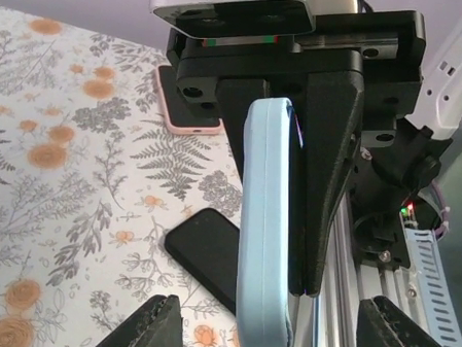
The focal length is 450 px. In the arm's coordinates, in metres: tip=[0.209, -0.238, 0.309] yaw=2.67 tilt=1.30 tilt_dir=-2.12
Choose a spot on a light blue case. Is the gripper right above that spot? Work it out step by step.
Light blue case: pixel (262, 261)
Where the gripper would land: (262, 338)
Error right in the picture ≈ -0.002 m
Error up in the picture ≈ 0.016 m
Picture right, in the arm's axes = (cos(yaw), sin(yaw)) = (cos(2.67), sin(2.67)) = (-0.891, 0.454)
Picture up, in the arm's axes = (-sin(yaw), cos(yaw)) = (-0.454, -0.891)
Move = error right · picture right + error up · picture up = -0.002 · (-0.891, 0.454) + 0.016 · (-0.454, -0.891) = (-0.005, -0.015) m
Target = tip + move = (0.209, -0.238) + (-0.005, -0.015) = (0.204, -0.253) m
Distance to move = √((-0.005)² + (-0.015)²) = 0.016 m
Lined up (within 0.02 m)? 0.016 < 0.02, so yes
